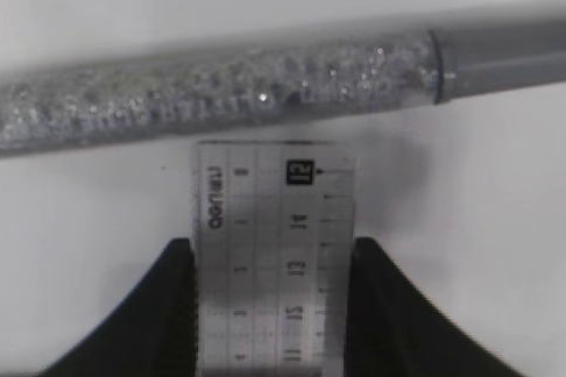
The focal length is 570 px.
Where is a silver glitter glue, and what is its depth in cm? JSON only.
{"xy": [191, 98], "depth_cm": 9.8}
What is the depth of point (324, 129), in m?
0.114
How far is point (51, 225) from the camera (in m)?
0.118
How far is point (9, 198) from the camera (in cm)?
11.5
